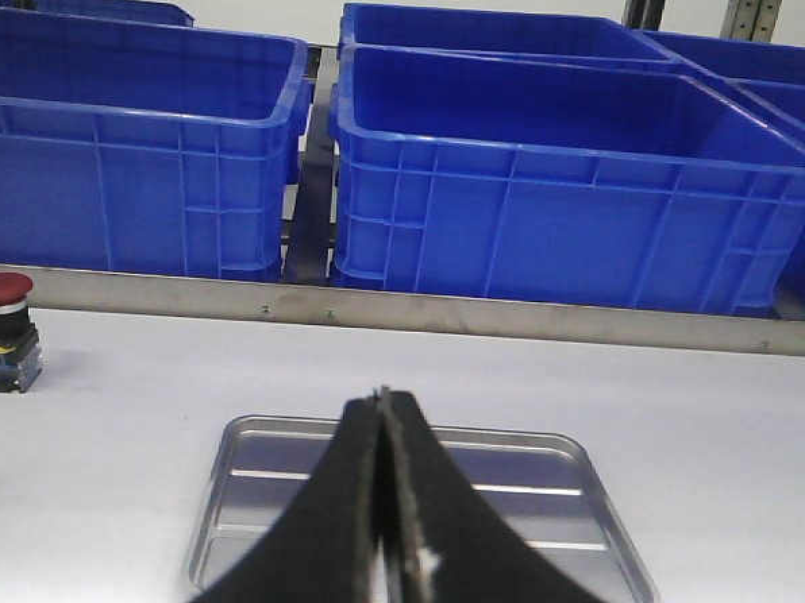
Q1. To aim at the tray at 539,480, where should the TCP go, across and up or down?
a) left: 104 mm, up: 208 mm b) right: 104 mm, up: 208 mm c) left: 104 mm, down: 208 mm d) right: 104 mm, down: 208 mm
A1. d

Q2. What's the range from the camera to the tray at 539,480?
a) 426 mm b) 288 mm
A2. a

